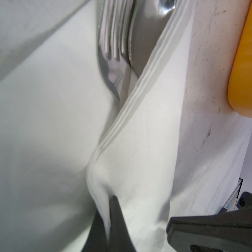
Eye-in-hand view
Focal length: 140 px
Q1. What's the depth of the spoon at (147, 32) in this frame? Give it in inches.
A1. 3.2

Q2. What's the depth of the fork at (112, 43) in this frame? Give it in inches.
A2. 2.8

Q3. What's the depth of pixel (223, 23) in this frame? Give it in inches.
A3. 6.7

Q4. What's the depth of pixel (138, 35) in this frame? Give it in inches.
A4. 3.1

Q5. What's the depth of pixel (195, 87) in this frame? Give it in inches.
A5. 6.2

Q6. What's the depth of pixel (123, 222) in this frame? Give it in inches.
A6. 2.8

